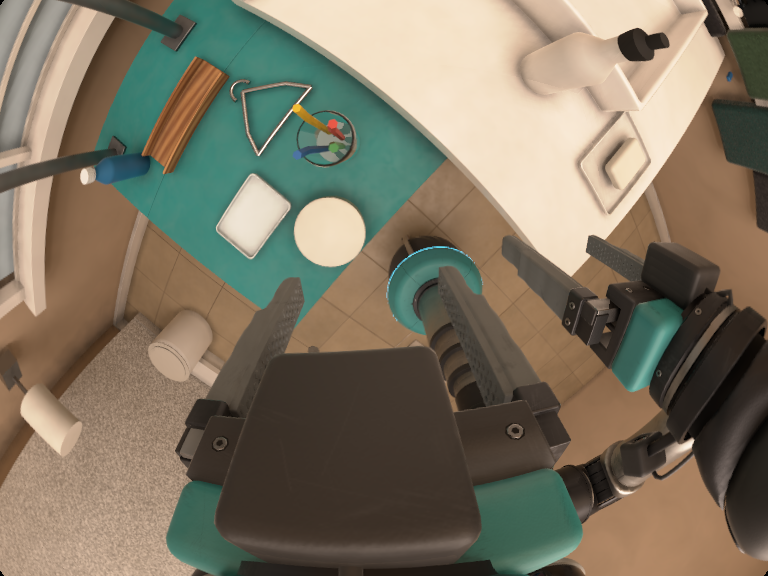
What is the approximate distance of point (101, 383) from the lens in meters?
0.94

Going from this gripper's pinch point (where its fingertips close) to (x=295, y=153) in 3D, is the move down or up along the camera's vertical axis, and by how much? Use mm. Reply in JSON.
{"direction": "up", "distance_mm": 130}

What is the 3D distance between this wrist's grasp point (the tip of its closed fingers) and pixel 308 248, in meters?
0.35

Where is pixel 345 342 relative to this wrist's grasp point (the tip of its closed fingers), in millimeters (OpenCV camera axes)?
(-205, 304, 1394)

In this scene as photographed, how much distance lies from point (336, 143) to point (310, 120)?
0.04 metres

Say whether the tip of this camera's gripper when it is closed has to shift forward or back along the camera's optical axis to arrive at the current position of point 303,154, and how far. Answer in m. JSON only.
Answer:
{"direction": "forward", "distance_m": 0.091}

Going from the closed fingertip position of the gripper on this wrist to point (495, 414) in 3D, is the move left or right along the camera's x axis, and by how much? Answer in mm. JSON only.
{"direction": "right", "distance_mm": 34}

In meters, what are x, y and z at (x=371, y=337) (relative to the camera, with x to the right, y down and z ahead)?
(-0.068, 0.270, 1.553)

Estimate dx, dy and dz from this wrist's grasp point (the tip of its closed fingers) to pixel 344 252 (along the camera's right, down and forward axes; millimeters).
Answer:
(-60, -59, 323)

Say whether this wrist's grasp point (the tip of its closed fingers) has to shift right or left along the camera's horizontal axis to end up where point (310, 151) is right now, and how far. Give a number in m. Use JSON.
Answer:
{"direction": "left", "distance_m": 0.071}

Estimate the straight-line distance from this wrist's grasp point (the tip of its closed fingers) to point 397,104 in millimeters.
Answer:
323

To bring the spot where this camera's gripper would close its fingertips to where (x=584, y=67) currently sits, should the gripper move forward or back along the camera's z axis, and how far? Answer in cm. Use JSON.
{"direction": "forward", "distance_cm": 3.4}

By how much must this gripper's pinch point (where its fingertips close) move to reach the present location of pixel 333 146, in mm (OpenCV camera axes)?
(-40, -135, 84)

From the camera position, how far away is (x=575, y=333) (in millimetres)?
121

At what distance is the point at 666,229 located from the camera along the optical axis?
119.3 centimetres

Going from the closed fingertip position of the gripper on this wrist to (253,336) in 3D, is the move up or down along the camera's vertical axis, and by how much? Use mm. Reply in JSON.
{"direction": "down", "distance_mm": 22}

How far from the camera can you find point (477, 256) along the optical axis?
53.58 inches

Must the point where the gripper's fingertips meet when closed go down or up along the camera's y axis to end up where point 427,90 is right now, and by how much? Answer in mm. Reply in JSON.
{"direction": "up", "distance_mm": 280}

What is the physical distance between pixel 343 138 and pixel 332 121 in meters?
0.15
